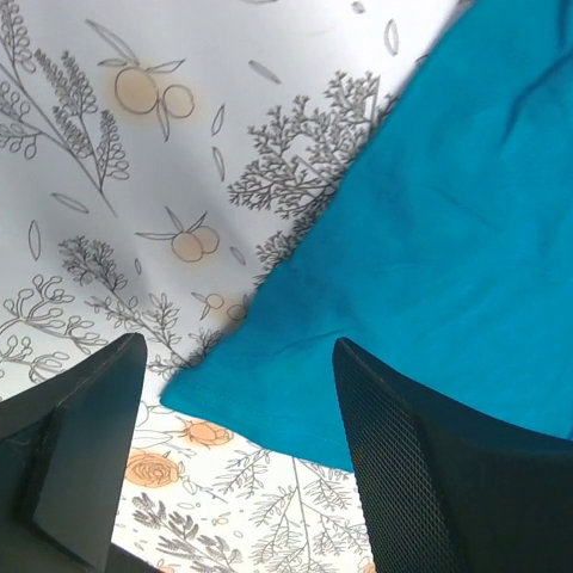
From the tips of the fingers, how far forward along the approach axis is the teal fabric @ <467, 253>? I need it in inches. Approximately 0.9 inches.
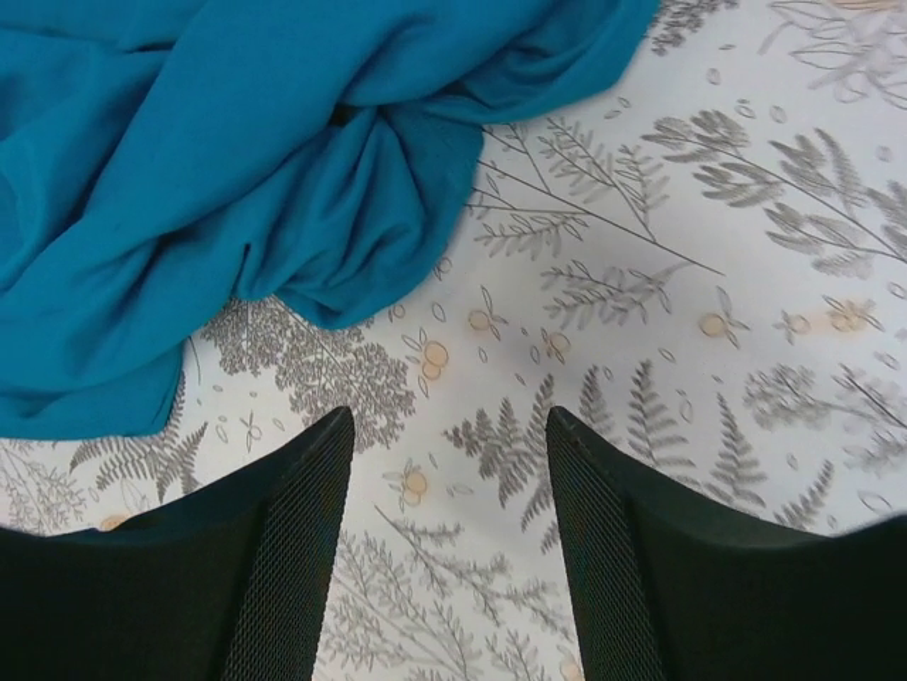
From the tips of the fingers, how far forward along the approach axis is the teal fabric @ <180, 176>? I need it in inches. Approximately 3.6 inches.
